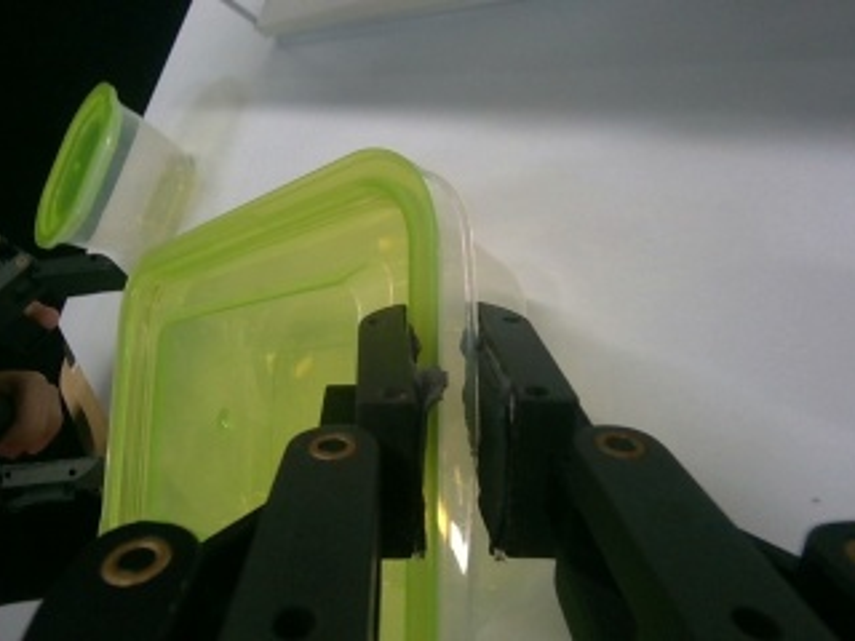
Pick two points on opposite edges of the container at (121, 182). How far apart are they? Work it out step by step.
Actual span ≈ 8.9 cm
Edge pixels: (56, 158), (185, 209)
Span in pixels = √((185 − 56)² + (209 − 158)²) = 139 px
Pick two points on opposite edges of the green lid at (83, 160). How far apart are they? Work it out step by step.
Actual span ≈ 9.6 cm
Edge pixels: (49, 247), (113, 88)
Span in pixels = √((113 − 49)² + (247 − 88)²) = 171 px
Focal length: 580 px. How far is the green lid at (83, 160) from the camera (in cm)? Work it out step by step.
Distance from the camera = focal length × actual span ÷ span in pixels = 580 × 9.6 ÷ 171 = 32.6 cm
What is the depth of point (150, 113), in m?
0.47
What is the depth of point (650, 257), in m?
0.14
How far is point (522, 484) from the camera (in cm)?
7.8
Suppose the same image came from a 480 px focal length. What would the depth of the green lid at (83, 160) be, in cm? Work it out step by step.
Distance from the camera = focal length × actual span ÷ span in pixels = 480 × 9.6 ÷ 171 = 26.9 cm
